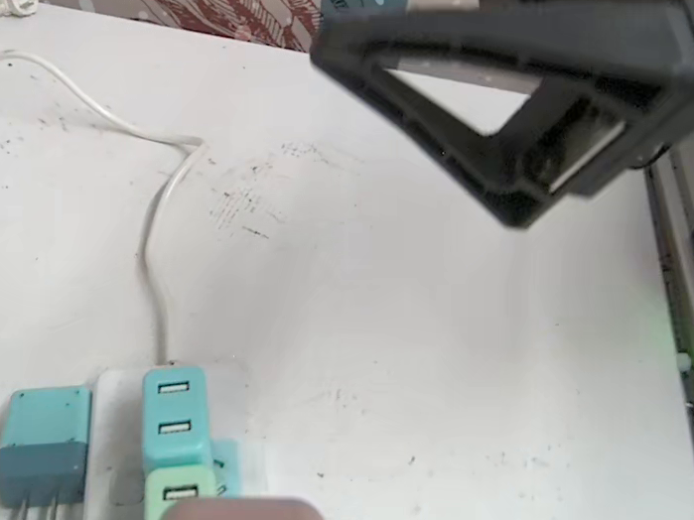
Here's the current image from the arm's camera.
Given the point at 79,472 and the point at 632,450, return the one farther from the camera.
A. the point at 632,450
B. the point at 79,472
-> A. the point at 632,450
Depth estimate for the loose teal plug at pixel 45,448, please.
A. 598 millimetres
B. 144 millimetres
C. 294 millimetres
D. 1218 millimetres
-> C. 294 millimetres
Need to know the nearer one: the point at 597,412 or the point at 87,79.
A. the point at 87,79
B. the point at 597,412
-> B. the point at 597,412
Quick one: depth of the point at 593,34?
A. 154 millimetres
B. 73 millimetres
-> A. 154 millimetres
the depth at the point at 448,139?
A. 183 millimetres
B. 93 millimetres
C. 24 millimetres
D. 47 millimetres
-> A. 183 millimetres
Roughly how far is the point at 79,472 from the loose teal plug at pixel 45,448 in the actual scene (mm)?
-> 19 millimetres.
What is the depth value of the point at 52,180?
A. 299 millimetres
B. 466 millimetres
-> B. 466 millimetres
